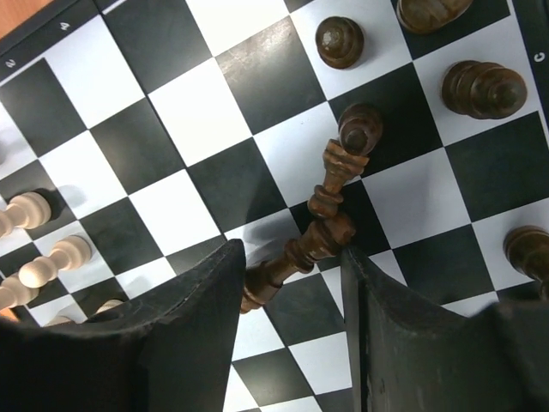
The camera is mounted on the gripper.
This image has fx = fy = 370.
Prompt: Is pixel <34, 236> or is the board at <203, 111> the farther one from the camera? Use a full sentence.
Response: Of the pair pixel <34, 236> and the board at <203, 111>, the one farther out is pixel <34, 236>.

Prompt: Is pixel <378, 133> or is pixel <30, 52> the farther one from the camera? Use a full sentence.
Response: Of the pair pixel <378, 133> and pixel <30, 52>, the one farther out is pixel <30, 52>.

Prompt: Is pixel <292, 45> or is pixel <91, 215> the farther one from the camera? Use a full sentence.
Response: Of the pair pixel <292, 45> and pixel <91, 215>, the one farther out is pixel <91, 215>.

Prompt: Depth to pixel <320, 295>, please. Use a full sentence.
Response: The camera's distance to pixel <320, 295> comes out to 161 mm.

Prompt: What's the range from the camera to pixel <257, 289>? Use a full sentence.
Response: Pixel <257, 289> is at a depth of 142 mm.

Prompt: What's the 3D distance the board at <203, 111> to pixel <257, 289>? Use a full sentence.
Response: From the board at <203, 111> to pixel <257, 289> it is 72 mm.

